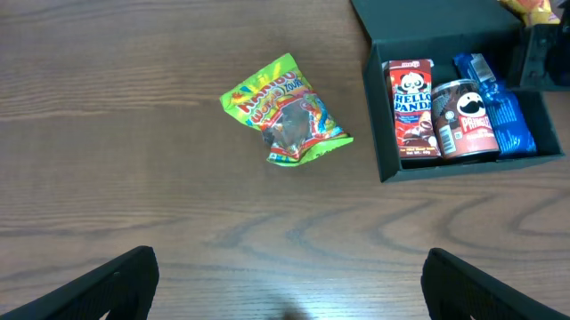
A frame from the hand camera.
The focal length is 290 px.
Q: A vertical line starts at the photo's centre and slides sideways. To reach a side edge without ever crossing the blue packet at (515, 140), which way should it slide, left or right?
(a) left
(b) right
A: (a)
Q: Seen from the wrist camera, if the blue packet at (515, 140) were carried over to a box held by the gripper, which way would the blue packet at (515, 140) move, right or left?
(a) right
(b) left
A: (b)
